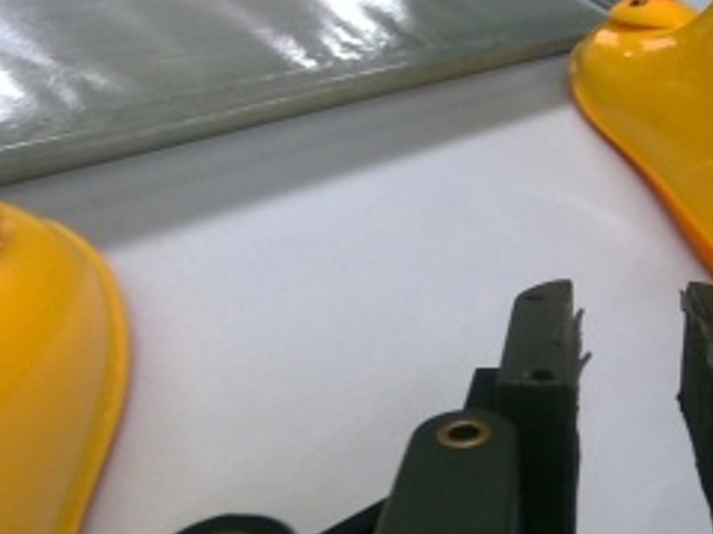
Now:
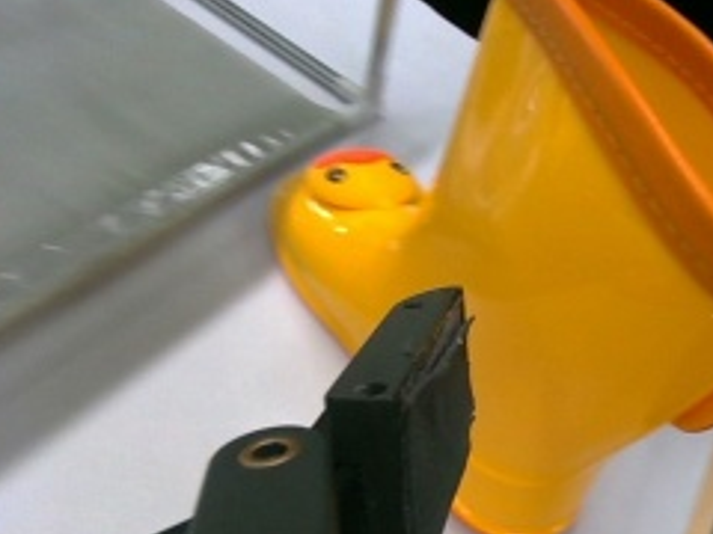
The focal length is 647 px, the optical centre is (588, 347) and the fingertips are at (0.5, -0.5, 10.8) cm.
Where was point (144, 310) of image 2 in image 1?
[457, 107]
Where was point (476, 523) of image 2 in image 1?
out of view
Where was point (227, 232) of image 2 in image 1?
[528, 77]
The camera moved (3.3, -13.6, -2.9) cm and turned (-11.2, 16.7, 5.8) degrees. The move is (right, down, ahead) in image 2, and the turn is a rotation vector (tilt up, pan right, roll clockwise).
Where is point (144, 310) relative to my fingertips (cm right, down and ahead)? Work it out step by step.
Match in image 1: (457, 107)
Lens distortion: small
With the camera's turn undone = (457, 107) rotated by (11.2, -16.7, -5.8) degrees = (176, -64)
Disparity in y = -64 - 310 = -374 px
Pixels from centre = -64 - 347 = -411 px
Depth = (focal length · move down - pixels from centre · move ahead) / disparity = (647 · (-13.6) - (-411) · (-2.9)) / (-374) = (-8799.2 - 1191.9) / (-374) = -9991.1 / (-374) = 26.7 cm
Right of the camera ≈ -18.5 cm
Down from the camera ≈ -1.6 cm
Offset = (right, down, depth) - fingertips = (-18.5, -1.6, 26.7) - (0.5, -0.5, 10.8) = (-19.0, -1.1, 15.9) cm
If I closed now, would that point be between the fingertips? no
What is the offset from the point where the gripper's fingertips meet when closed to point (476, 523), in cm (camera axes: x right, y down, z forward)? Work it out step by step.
Match in image 1: out of view, so can't triangulate
Estimated depth ≈ 25.9 cm
Right of the camera = (x - centre x) · depth / focal length = (476 - 588) · 25.9 / 647 = -4.5 cm
Down from the camera = (y - centre y) · depth / focal length = (523 - 347) · 25.9 / 647 = 7.0 cm
Offset = (right, down, depth) - fingertips = (-4.5, 7.0, 25.9) - (0.5, -0.5, 10.8) = (-5.0, 7.5, 15.1) cm
If I closed now, would that point be between the fingertips? no
